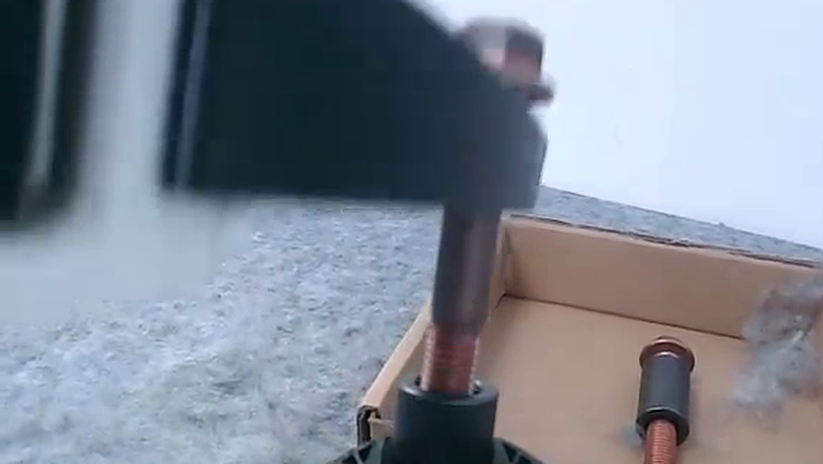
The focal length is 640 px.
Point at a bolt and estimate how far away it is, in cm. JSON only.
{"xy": [666, 361], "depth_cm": 25.7}
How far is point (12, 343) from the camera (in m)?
0.263
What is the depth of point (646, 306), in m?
0.301
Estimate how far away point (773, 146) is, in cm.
38.8
